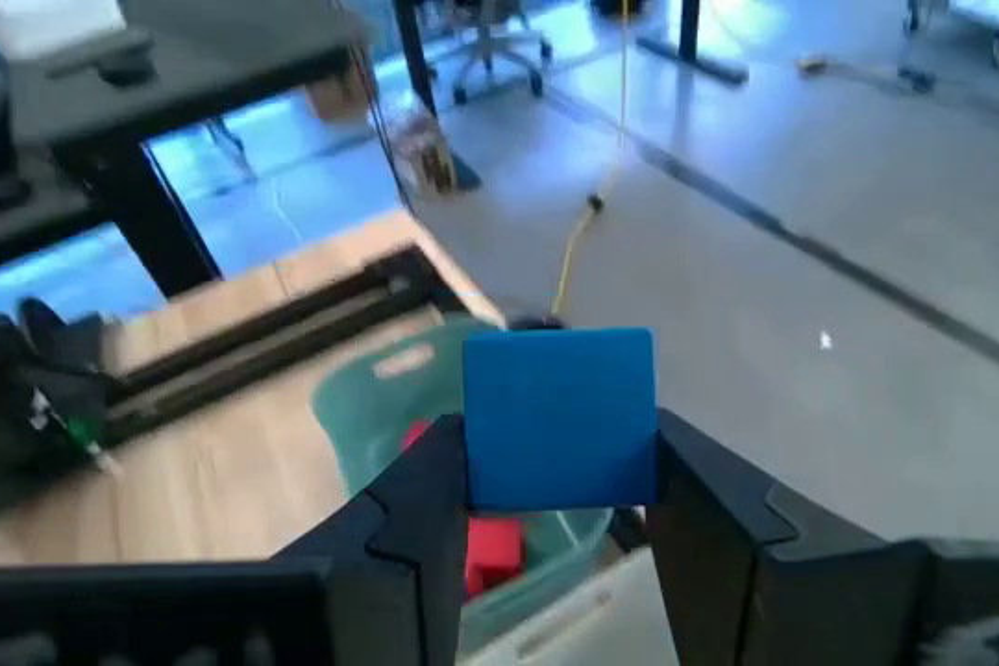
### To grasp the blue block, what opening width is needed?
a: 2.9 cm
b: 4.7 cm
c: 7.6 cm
a

